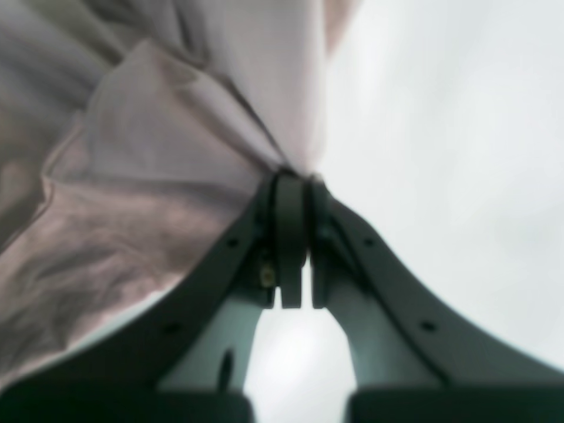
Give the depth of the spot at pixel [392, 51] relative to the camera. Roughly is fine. ~19 cm
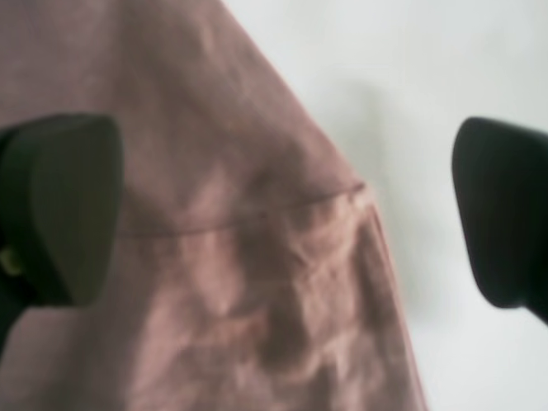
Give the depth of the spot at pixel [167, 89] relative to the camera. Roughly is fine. ~15 cm
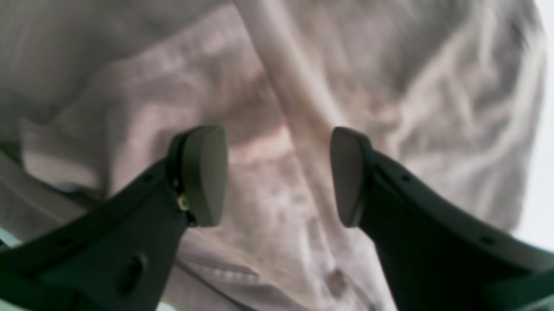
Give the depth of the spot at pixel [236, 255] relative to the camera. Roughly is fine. ~17 cm
